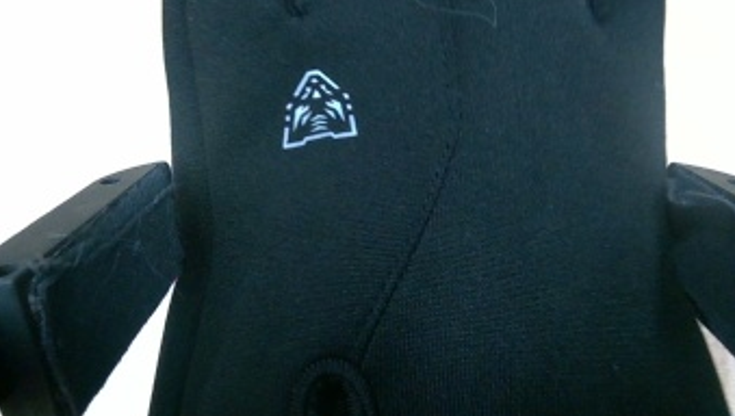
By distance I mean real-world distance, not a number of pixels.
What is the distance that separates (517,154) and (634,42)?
36 millimetres

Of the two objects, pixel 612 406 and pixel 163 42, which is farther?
pixel 163 42

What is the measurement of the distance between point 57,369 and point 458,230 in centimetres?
6.3

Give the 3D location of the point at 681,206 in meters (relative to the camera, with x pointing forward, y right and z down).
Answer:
(0.082, 0.056, 0.000)

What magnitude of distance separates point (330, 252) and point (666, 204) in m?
0.064

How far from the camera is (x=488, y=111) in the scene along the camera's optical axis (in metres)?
0.088

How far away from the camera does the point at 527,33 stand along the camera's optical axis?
0.091 metres

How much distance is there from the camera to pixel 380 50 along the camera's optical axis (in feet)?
0.306

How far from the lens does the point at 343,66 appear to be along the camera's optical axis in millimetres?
94

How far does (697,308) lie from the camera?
0.082 m

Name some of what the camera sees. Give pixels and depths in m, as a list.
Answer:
- glove (421,211): 0.085 m

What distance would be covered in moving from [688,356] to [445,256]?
47 mm

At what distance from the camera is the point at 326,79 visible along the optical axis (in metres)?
0.094

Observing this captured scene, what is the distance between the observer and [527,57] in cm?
9.0

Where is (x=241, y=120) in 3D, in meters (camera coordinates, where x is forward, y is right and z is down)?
(0.095, -0.025, -0.018)

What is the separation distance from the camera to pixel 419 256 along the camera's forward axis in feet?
0.271
